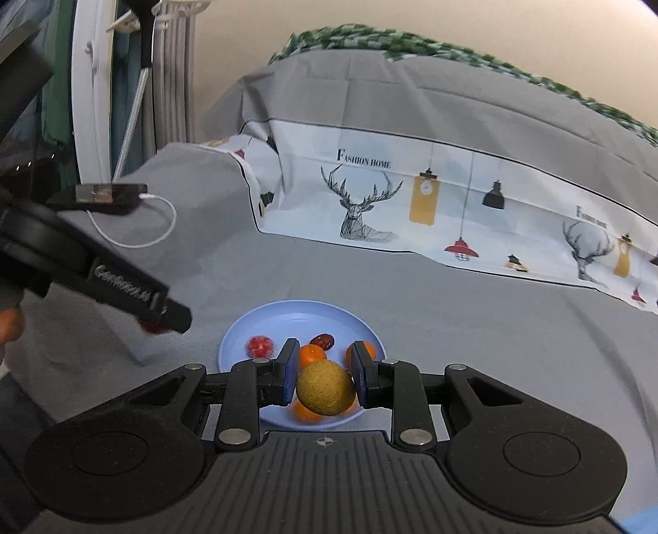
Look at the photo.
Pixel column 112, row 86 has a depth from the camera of 0.678 m.
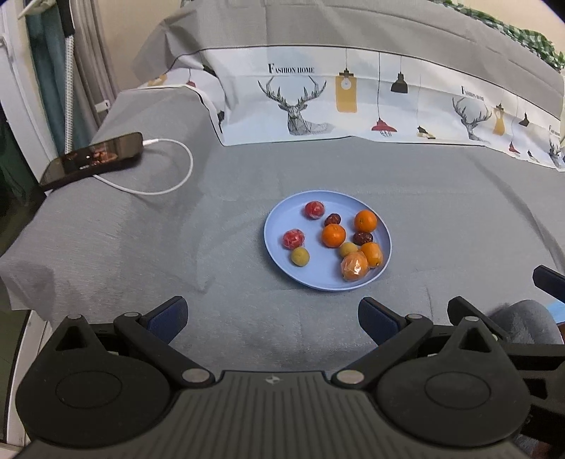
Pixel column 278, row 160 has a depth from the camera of 0.558 m.
